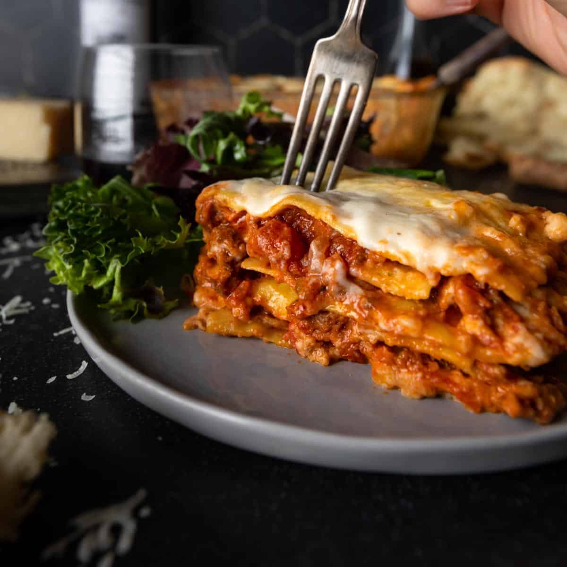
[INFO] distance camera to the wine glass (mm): 554
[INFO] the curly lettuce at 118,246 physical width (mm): 63
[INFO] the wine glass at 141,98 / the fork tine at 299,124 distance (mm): 157
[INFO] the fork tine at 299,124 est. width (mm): 4
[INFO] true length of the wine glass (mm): 92
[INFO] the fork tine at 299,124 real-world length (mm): 49
